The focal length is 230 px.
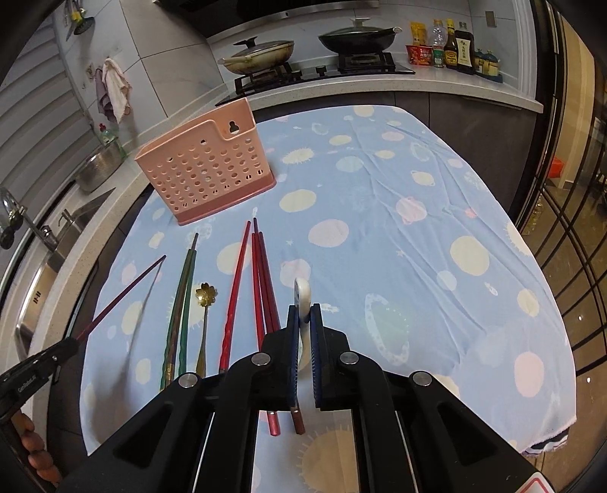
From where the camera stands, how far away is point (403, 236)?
251mm

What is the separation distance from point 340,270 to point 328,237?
0.163 ft

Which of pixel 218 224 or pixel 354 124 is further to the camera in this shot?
pixel 354 124

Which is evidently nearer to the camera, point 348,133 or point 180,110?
point 348,133

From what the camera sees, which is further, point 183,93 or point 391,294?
point 183,93

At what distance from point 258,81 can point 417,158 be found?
0.84 meters

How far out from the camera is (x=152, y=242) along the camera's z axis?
0.35 meters

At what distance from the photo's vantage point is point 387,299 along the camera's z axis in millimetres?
210

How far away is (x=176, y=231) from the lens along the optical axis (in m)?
0.36

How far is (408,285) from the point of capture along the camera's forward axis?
21.3cm

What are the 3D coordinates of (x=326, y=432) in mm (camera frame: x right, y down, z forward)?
(17, 142, 148)

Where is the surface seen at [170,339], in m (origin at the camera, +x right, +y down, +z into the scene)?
(-0.158, 0.099, 0.229)

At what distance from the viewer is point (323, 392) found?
2.37 inches

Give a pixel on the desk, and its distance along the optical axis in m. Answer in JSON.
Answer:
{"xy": [398, 228], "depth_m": 0.259}

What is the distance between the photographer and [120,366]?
215 mm

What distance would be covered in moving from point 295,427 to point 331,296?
0.13 m

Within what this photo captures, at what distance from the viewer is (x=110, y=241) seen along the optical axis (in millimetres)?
399

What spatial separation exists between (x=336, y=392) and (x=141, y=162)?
35.9cm
